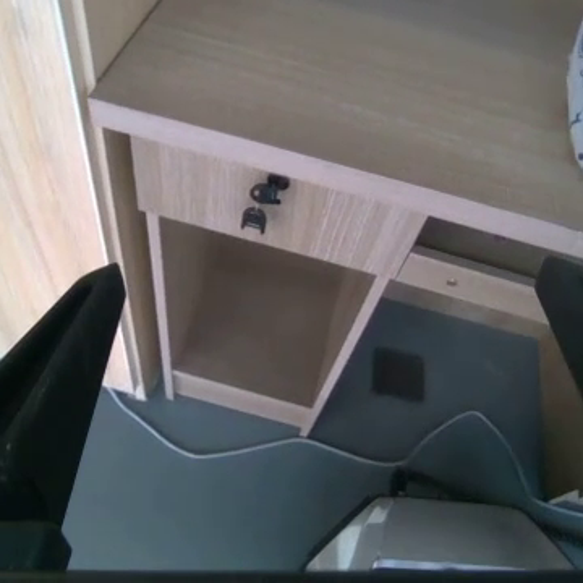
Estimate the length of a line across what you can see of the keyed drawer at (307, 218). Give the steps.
Real size ≈ 28.7 cm
Endpoints: (136, 172), (410, 246)
Size in the image = √((410 − 136)² + (246 − 172)²) = 284 px
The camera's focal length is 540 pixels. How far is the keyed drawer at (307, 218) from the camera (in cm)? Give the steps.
Depth = focal length × real size ÷ size in the image = 540 × 28.7 ÷ 284 = 54.6 cm
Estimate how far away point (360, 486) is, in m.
1.014
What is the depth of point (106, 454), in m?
1.003
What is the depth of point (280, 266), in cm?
112.2
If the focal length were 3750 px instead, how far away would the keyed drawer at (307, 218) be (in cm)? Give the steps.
Depth = focal length × real size ÷ size in the image = 3750 × 28.7 ÷ 284 = 379.0 cm
